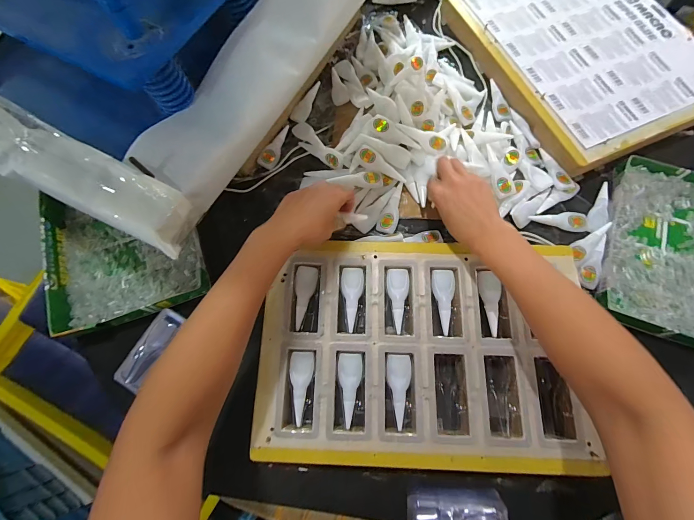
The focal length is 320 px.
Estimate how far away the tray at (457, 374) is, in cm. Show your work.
Edge pixels: (248, 453), (609, 471)
Actual size ≈ 47.1 cm
Size in the image = √((609 - 248)² + (471 - 453)²) = 361 px
Depth = focal length × actual size / size in the image = 320 × 47.1 / 361 = 41.8 cm
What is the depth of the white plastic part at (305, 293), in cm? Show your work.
Edge pixels: (305, 265), (299, 331)
Actual size ≈ 8.9 cm
Size in the image = √((305 - 299)² + (331 - 265)²) = 66 px
Depth = focal length × actual size / size in the image = 320 × 8.9 / 66 = 43.2 cm
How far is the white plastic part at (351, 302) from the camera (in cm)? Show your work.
Edge pixels: (352, 267), (352, 333)
Actual size ≈ 8.9 cm
Size in the image = 333 - 267 = 66 px
Depth = focal length × actual size / size in the image = 320 × 8.9 / 66 = 43.2 cm
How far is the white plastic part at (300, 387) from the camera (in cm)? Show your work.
Edge pixels: (299, 351), (299, 427)
Actual size ≈ 9.6 cm
Size in the image = 427 - 351 = 76 px
Depth = focal length × actual size / size in the image = 320 × 9.6 / 76 = 40.4 cm
